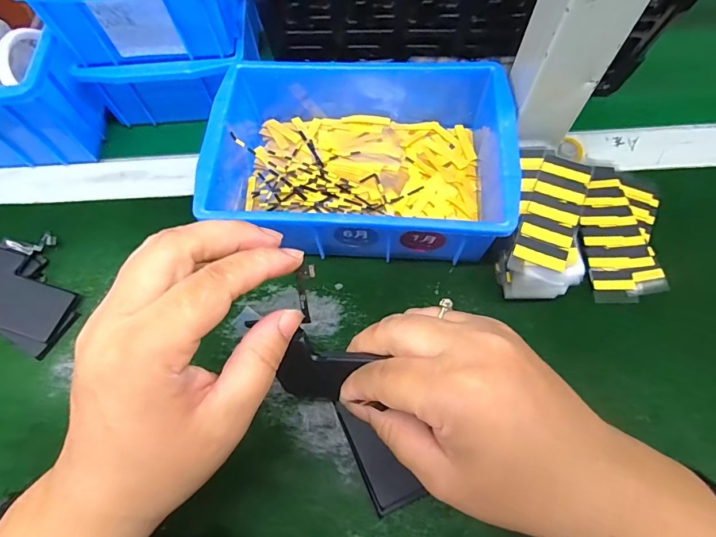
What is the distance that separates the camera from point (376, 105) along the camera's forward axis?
0.337 metres

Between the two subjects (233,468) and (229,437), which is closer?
(229,437)

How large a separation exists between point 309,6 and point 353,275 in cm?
19.5

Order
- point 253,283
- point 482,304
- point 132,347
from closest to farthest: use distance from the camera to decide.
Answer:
point 132,347, point 253,283, point 482,304

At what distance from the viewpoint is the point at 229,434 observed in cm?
15.3

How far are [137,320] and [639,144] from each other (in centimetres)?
38.2

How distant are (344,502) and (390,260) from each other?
15.7 centimetres

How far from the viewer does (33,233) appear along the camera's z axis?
0.313 meters

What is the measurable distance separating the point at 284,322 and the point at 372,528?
0.461 feet

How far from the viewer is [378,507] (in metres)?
0.227

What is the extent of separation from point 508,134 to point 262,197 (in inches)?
6.79

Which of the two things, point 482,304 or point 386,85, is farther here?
point 386,85

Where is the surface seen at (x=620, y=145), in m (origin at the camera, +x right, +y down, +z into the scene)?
(0.215, -0.101, 0.335)

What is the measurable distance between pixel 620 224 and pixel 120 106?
404 mm

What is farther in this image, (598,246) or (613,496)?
(598,246)

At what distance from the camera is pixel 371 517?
23.2cm

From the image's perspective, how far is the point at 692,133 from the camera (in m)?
0.337

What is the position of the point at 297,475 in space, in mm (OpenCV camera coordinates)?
(-36, 123, 243)

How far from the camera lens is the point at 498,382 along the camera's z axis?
147 mm

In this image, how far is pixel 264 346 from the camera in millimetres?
166

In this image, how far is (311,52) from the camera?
1.086ft

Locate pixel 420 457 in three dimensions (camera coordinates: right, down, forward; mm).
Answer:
(26, 77, 166)

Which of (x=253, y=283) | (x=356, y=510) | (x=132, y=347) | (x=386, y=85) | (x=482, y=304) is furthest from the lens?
(x=386, y=85)
